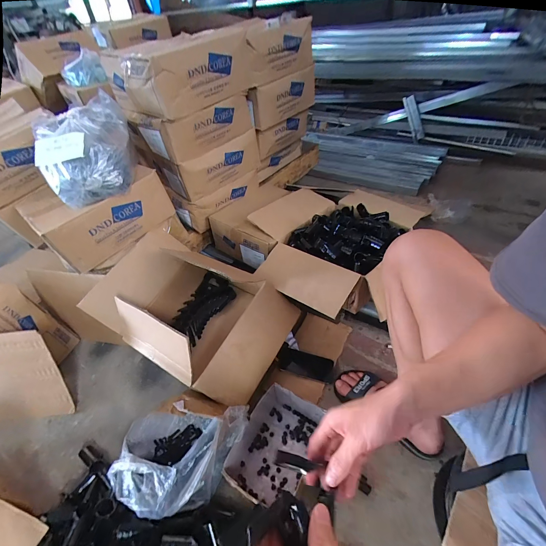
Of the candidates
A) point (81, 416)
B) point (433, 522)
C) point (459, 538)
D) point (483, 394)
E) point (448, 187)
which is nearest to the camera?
point (483, 394)

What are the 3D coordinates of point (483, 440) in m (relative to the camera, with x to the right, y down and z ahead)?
(0.318, 0.252, 0.418)

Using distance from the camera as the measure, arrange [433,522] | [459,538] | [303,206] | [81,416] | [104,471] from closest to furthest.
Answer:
1. [459,538]
2. [433,522]
3. [104,471]
4. [81,416]
5. [303,206]

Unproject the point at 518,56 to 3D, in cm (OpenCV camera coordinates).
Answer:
(110.9, -97.9, 125.5)

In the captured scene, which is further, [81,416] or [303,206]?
[303,206]

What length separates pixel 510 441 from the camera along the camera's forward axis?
387 mm

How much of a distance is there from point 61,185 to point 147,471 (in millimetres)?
666

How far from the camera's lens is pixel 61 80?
1214mm

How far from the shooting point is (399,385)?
1.132ft

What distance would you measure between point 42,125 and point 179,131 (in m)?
0.34

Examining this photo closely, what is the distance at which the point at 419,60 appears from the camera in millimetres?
1980

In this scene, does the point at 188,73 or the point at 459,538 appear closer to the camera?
the point at 459,538

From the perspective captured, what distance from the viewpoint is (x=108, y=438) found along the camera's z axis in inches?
27.47

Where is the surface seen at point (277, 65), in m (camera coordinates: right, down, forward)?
(0.017, -0.750, 1.004)

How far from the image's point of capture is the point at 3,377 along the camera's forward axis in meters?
0.71

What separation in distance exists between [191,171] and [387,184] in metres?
1.06

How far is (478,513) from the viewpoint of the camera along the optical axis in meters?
0.45

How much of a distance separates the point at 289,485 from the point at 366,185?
1.42 metres

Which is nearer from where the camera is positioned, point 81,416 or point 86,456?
point 86,456

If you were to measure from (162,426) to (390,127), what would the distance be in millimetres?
1945

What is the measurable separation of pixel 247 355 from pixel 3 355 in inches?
23.53

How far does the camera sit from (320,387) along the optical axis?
725 mm

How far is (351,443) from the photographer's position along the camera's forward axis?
1.080 ft
